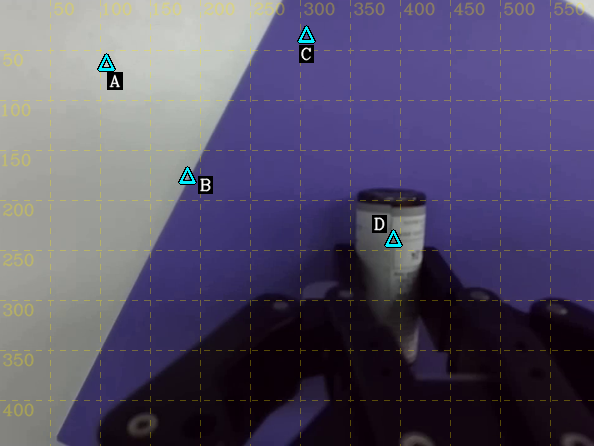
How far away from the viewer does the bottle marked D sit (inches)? Approx. 5.9 in.
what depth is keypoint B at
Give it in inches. Approx. 7.1 in.
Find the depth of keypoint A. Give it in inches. Approx. 6.9 in.
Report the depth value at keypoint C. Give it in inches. Approx. 6.5 in.
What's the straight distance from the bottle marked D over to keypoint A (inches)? Approx. 5.0 in.
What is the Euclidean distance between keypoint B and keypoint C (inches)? Approx. 2.8 in.
